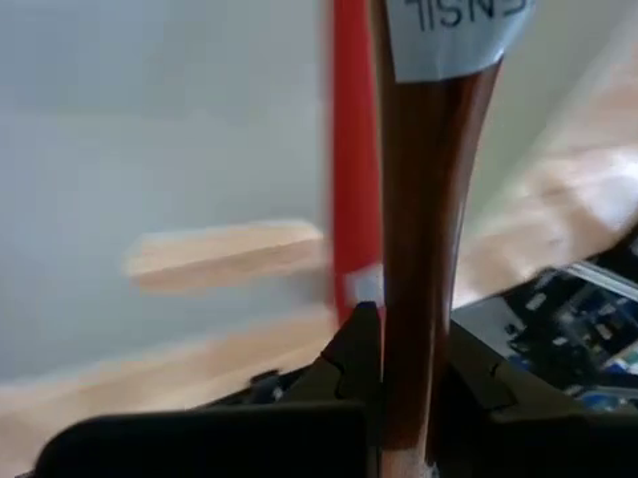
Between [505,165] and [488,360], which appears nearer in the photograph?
[488,360]

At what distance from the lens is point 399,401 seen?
72 mm

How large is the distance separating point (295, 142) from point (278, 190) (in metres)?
0.027

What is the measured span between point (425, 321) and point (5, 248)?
6.19 inches

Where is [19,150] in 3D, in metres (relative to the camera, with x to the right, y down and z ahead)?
(-0.088, -0.026, 0.136)

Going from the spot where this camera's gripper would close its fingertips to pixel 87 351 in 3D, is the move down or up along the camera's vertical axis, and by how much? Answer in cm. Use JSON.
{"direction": "down", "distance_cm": 3.7}

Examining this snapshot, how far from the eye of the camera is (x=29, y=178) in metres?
0.144

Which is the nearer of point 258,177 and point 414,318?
point 414,318

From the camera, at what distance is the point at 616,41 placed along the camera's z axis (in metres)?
0.233

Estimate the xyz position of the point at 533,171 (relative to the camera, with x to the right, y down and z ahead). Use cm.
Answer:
(16.4, -5.1, 31.3)

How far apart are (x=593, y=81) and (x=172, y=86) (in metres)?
0.252

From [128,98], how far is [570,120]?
10.73 inches

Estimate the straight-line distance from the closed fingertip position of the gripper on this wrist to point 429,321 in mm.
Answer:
43

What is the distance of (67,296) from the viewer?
0.628 feet

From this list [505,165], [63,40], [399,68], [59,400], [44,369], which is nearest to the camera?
[399,68]

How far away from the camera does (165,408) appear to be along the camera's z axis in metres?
0.326

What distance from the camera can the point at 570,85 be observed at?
24.7 cm

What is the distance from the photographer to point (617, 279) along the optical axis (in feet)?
2.003

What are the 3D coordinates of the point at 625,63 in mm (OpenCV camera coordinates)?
(195, -112, 255)

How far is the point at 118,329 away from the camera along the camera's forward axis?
0.744ft

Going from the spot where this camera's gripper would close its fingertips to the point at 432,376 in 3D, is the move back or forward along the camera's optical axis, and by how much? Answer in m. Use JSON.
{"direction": "back", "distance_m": 0.038}

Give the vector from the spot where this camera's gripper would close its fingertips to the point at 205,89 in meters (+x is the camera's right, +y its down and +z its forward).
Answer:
(-0.057, -0.069, 0.038)

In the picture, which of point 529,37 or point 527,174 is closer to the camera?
point 529,37

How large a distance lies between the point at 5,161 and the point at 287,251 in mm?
134

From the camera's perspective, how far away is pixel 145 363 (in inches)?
10.39

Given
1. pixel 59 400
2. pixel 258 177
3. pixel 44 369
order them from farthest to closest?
pixel 59 400 > pixel 44 369 > pixel 258 177

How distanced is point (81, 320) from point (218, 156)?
0.106 m
